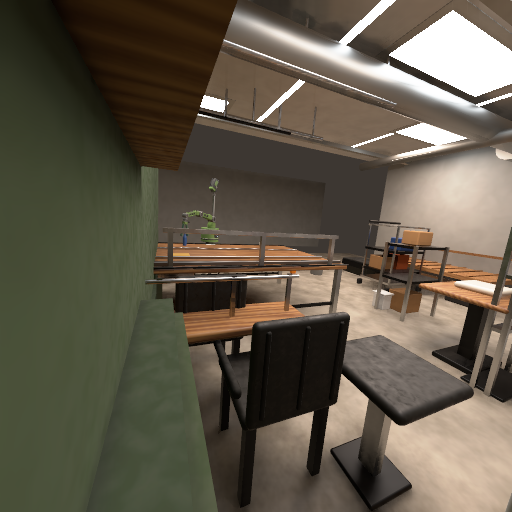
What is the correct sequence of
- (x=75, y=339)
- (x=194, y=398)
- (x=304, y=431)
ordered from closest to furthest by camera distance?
(x=75, y=339), (x=194, y=398), (x=304, y=431)

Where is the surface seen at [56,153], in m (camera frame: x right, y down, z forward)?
(-0.187, -0.096, 0.211)

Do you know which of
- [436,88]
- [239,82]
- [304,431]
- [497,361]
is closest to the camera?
[304,431]

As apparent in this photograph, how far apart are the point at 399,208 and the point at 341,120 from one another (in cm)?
363.0

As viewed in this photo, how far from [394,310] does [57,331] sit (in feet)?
14.14

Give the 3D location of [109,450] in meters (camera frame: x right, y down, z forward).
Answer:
(-0.240, 0.318, 0.369)

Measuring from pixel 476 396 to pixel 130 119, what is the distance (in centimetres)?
291.9

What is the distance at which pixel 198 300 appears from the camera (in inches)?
57.66

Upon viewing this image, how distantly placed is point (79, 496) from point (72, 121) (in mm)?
438

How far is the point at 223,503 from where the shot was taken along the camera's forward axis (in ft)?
3.49

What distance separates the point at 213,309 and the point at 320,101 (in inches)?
147.83

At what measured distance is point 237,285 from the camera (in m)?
1.55

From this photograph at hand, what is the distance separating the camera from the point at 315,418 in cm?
117.2

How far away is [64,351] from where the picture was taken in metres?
0.23

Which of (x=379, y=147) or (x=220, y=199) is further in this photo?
(x=220, y=199)

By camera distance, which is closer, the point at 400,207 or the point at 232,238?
the point at 400,207

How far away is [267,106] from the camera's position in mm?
3888

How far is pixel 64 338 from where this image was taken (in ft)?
0.75

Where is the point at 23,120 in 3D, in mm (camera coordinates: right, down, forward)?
(-167, -97, 161)

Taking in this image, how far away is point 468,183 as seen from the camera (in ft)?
16.53

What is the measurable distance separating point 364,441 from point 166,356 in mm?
1292

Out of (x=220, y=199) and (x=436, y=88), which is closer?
(x=436, y=88)

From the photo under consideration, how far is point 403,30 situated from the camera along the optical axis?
218.6 centimetres
